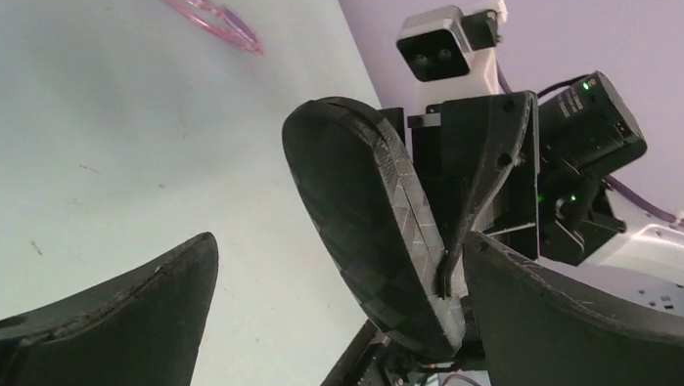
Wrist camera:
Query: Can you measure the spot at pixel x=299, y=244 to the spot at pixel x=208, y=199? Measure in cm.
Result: 12.8 centimeters.
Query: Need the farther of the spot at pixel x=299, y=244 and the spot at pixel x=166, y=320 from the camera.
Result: The spot at pixel x=299, y=244.
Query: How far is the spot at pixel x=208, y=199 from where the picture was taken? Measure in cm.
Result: 38.5 centimeters.
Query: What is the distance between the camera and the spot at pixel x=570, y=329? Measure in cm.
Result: 7.9 centimeters.
